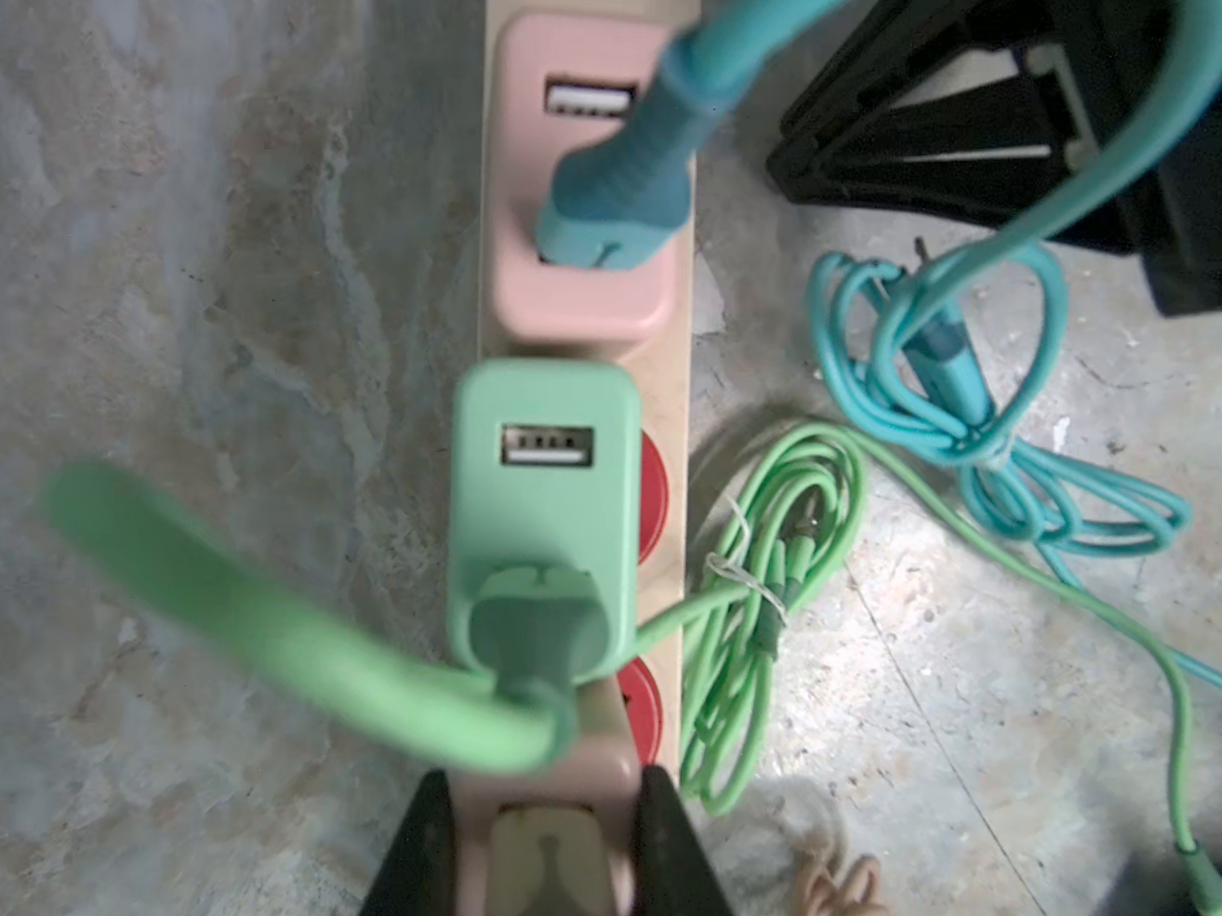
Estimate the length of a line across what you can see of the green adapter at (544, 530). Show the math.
Actual span: about 2.7 cm
Edge pixels: (450, 527), (637, 533)
Span in pixels = sqrt((637 - 450)^2 + (533 - 527)^2) = 187 px
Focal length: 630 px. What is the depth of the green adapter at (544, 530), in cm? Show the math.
Distance from the camera = focal length * actual span / span in pixels = 630 * 2.7 / 187 = 9.1 cm
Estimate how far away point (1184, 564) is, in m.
0.185
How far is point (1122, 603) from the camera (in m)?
0.186
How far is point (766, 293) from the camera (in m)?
0.177
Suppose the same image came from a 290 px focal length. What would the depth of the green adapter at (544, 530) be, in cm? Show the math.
Distance from the camera = focal length * actual span / span in pixels = 290 * 2.7 / 187 = 4.2 cm
